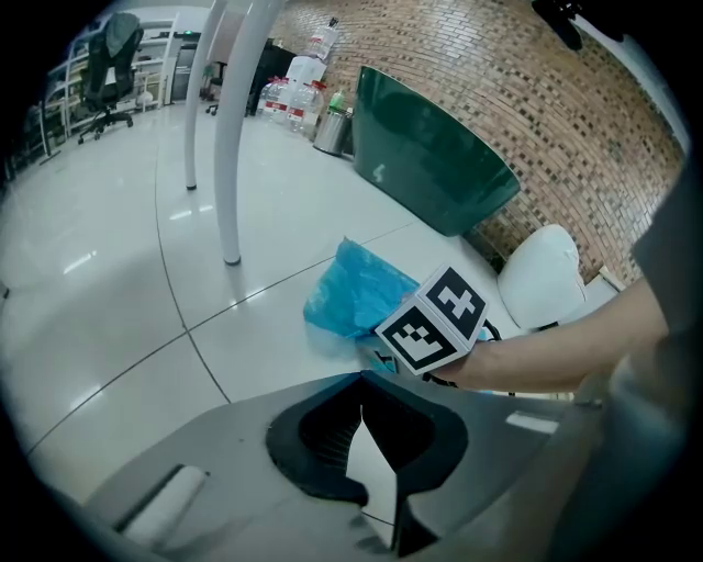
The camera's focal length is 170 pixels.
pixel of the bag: (357, 291)
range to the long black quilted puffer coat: no long black quilted puffer coat visible
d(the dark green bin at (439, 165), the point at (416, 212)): 28 centimeters
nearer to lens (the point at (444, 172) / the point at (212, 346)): the point at (212, 346)
